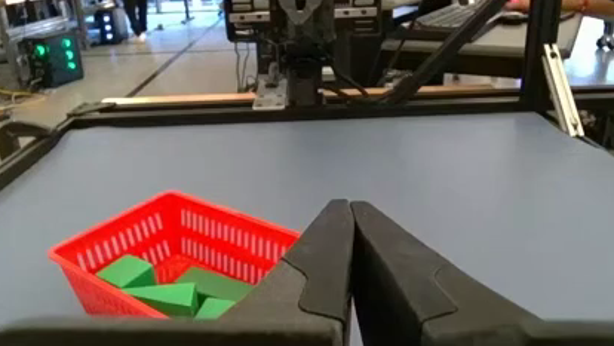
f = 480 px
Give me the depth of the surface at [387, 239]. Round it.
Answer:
That's 0.08 metres.
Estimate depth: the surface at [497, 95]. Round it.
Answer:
The camera is 0.78 metres from the surface at [497, 95].
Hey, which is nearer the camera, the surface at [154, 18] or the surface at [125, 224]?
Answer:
The surface at [125, 224] is closer.
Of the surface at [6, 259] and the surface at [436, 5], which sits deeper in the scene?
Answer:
My answer is the surface at [436, 5].
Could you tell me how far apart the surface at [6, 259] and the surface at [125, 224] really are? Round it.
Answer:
I get 0.14 metres.
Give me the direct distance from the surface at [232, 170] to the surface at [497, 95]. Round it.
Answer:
I'd say 0.47 metres.
